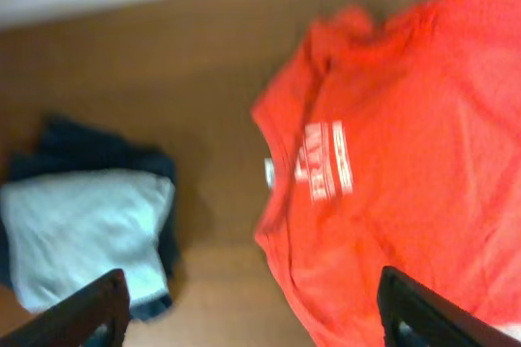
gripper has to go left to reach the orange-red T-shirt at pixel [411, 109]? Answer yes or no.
No
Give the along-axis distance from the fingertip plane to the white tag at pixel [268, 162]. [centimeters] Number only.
35.5
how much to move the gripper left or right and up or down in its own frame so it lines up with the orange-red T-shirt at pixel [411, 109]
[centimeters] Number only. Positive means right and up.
[+22.2, -4.3]
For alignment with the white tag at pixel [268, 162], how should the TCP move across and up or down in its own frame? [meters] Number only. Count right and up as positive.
[+0.019, -0.119]
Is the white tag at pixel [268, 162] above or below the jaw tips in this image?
Above
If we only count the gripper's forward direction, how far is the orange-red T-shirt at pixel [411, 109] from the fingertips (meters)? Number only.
0.374
